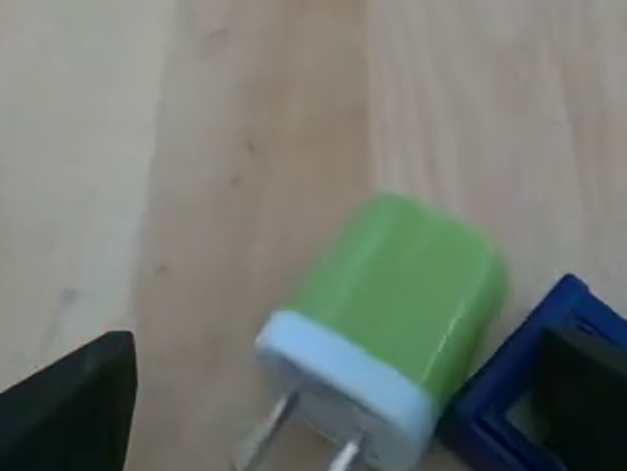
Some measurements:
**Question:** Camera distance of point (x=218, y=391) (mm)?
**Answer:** 120 millimetres.

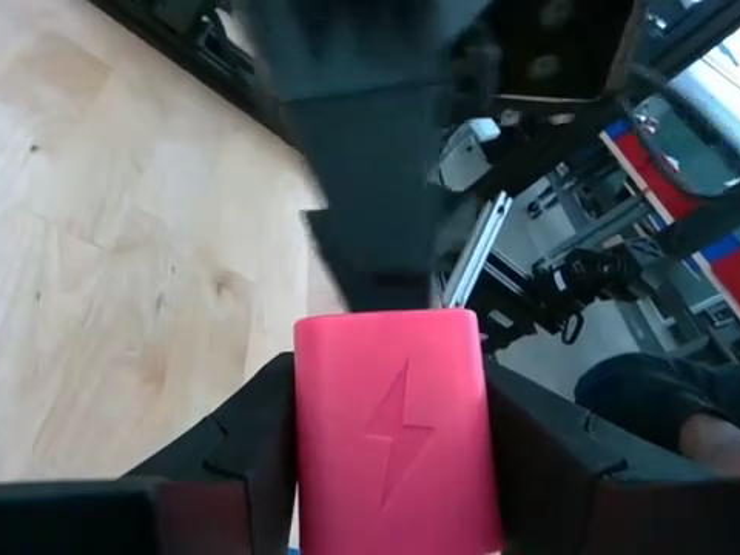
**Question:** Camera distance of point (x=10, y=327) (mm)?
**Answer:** 206 millimetres.

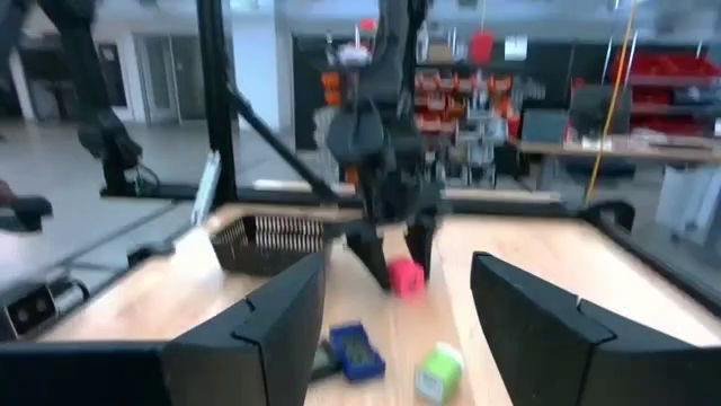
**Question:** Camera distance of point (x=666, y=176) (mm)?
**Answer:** 2871 millimetres.

